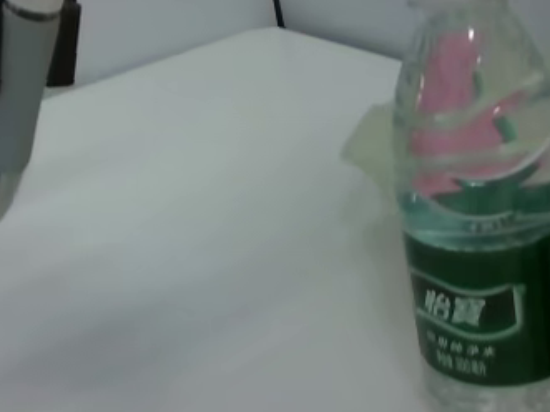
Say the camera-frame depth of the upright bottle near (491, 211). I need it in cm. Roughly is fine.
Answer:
33
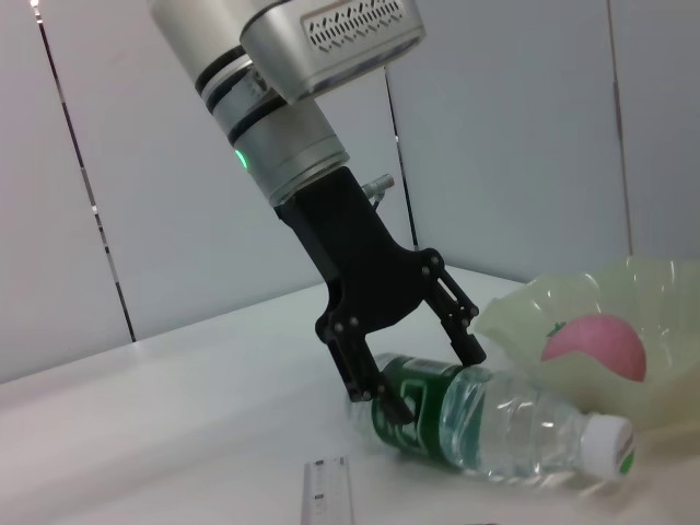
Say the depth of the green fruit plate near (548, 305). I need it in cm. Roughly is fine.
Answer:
55
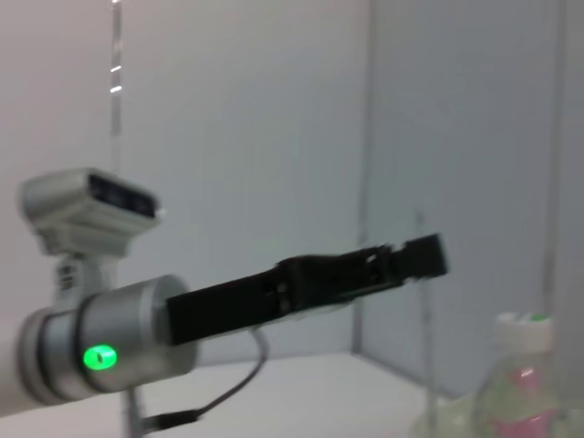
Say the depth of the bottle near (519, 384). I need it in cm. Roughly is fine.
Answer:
32
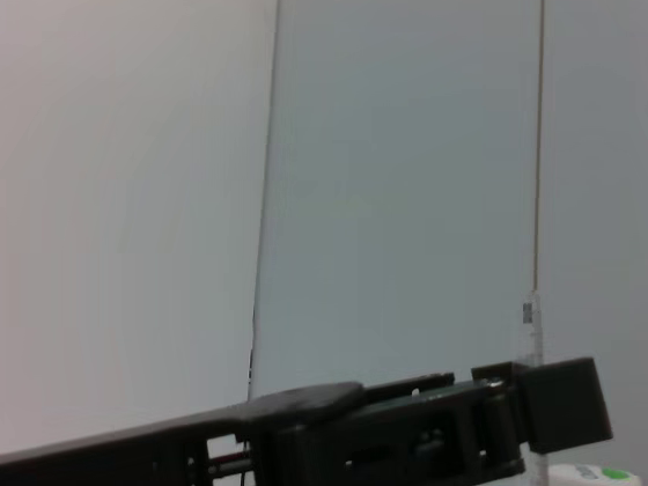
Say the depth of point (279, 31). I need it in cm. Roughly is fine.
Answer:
87
